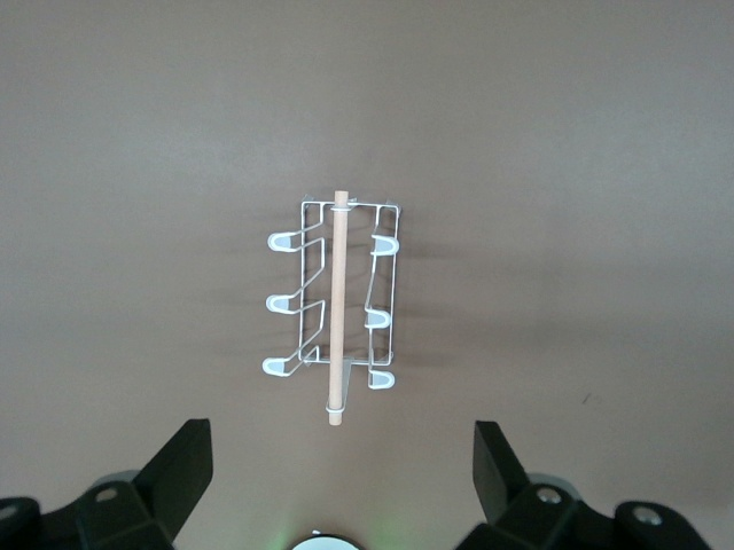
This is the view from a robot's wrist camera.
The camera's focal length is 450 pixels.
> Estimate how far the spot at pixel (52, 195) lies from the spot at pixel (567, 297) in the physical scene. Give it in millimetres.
roughly 743 millimetres
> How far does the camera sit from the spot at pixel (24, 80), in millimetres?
roughly 593 millimetres
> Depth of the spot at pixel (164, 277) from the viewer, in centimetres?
roughly 63.8 centimetres
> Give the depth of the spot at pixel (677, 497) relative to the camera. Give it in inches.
roughly 27.0 inches
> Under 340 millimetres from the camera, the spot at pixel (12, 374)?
no
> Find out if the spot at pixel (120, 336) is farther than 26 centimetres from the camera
yes
